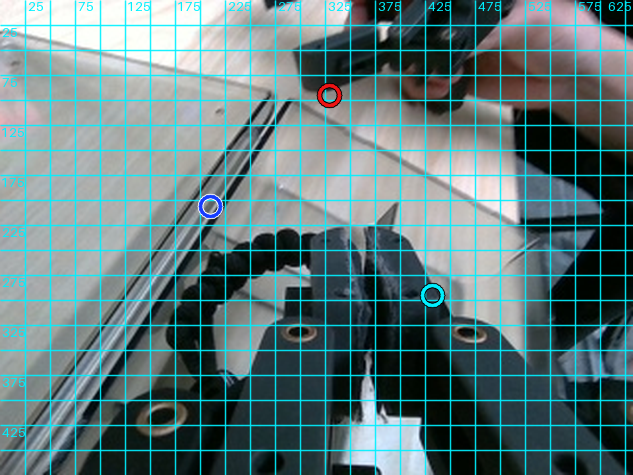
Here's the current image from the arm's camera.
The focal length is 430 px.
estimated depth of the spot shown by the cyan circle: 7.8 cm
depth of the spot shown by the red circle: 26.6 cm
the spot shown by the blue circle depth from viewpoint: 12.4 cm
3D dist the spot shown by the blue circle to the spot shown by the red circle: 16.7 cm
